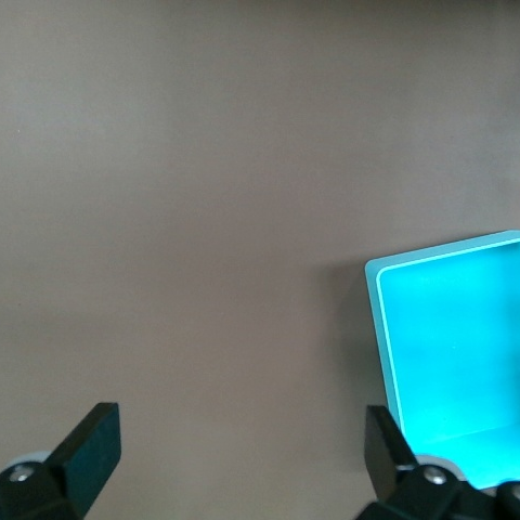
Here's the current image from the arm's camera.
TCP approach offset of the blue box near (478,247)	13.8 inches
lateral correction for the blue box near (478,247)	Right
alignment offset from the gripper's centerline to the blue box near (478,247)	Right 10.3 inches, then up 1.5 inches
